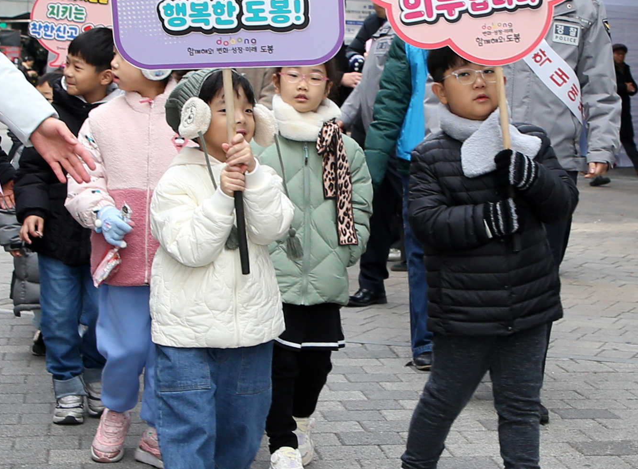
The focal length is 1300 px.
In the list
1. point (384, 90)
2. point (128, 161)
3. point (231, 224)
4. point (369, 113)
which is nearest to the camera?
point (231, 224)

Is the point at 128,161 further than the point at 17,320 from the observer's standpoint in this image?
No

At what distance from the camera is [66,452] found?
16.5ft

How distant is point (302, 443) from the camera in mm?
4886

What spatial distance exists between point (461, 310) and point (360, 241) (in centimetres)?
75

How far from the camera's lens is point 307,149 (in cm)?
475

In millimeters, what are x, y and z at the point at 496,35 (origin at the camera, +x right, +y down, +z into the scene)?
(570, -637, 4149)

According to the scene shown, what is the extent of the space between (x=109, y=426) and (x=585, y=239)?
8.01 metres

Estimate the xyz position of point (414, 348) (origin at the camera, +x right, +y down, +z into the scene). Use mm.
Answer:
(470, 556, 6456)

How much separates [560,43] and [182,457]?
109 inches

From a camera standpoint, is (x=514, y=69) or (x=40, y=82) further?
(x=40, y=82)

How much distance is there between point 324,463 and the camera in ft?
16.1

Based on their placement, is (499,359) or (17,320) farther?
(17,320)

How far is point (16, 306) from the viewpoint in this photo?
269 inches

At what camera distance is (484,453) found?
509cm

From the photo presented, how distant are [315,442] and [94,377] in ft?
3.82

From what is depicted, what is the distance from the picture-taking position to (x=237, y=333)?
390 centimetres

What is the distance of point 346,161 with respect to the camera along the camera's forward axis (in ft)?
15.8

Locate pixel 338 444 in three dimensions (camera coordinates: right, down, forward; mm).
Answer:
(75, 818, 5144)

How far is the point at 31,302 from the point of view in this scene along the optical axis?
6.65m

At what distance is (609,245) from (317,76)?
7418 millimetres

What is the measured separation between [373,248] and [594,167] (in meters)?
3.18

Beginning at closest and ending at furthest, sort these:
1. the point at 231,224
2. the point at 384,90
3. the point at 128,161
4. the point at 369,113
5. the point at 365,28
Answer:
the point at 231,224
the point at 128,161
the point at 384,90
the point at 369,113
the point at 365,28
